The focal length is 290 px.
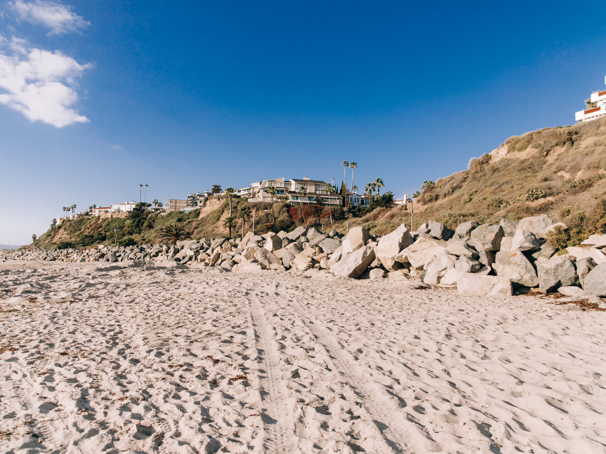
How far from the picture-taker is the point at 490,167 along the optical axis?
3774 cm

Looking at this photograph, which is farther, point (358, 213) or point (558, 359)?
point (358, 213)

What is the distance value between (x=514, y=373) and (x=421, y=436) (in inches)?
85.3

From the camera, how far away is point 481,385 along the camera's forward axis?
3723mm

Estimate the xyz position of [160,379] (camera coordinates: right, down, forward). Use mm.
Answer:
(-1880, 2017, 3774)

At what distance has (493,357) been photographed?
14.9 feet

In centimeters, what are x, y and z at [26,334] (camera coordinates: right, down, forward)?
(-533, 207, 547)

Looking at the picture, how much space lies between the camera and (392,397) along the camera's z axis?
3447 millimetres

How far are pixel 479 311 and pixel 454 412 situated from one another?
198 inches

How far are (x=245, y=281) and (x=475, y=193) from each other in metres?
31.3

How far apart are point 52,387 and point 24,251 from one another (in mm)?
85247

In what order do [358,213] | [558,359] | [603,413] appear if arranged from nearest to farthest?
[603,413]
[558,359]
[358,213]

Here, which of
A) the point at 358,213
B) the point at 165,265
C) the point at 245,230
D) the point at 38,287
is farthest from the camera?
the point at 358,213

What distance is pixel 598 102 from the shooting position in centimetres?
4688

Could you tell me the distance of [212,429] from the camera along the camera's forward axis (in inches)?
112

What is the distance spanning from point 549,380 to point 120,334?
23.0 ft

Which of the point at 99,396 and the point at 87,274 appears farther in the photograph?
the point at 87,274

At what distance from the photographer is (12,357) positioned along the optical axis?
14.2 feet

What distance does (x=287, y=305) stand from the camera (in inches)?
322

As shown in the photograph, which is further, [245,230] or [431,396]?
[245,230]

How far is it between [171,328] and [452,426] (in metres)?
5.27

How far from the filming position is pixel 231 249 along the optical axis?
21.6 meters

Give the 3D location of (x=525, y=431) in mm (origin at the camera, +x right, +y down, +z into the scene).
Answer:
(2166, 1998, 2869)
